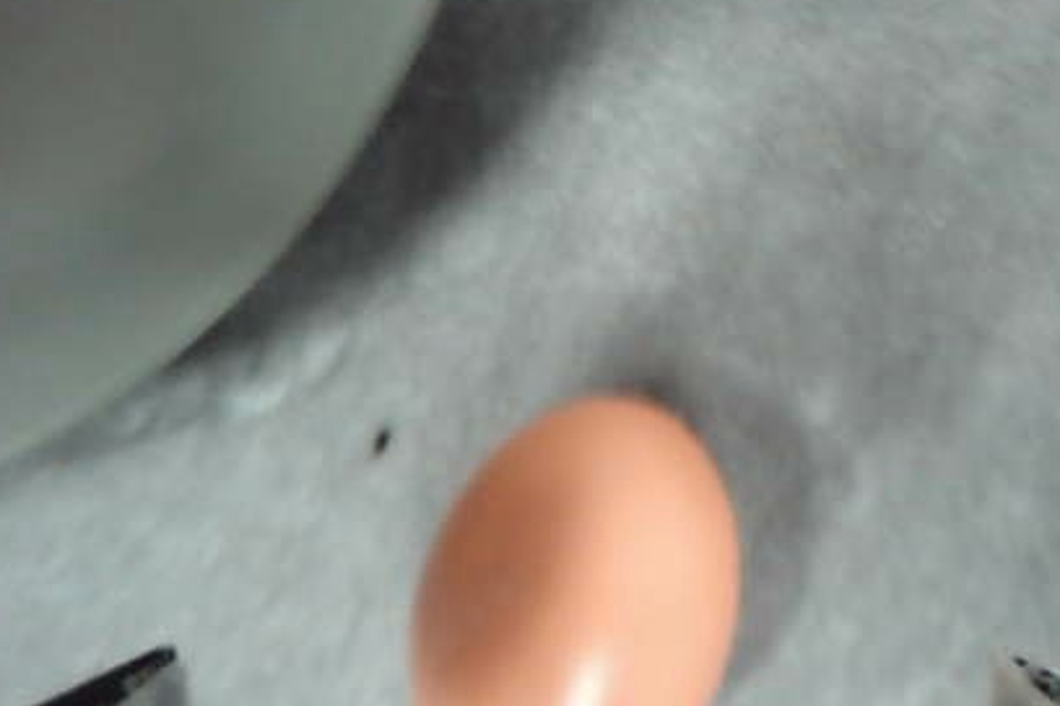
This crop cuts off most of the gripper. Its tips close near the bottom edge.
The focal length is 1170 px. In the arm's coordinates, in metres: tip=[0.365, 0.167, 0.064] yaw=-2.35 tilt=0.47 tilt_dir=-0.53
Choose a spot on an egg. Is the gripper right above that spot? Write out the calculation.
Egg: at (580, 613)
Going straight down, the gripper lands at: (623, 671)
Error right in the image ≈ -0.006 m
Error up in the image ≈ 0.007 m
Image right, in the arm's axes = (cos(yaw), sin(yaw)) = (cos(-2.35), sin(-2.35)) = (-0.703, -0.711)
Image up, in the arm's axes = (-sin(yaw), cos(yaw)) = (0.711, -0.703)
Move = error right × image right + error up × image up = -0.006 × (-0.703, -0.711) + 0.007 × (0.711, -0.703) = (0.009, -0.001) m
New position = tip + move = (0.365, 0.167) + (0.009, -0.001) = (0.374, 0.166) m
Distance to move = √(0.009² + (-0.001)²) = 0.009 m
Lined up (within 0.02 m)? 0.009 < 0.02, so yes
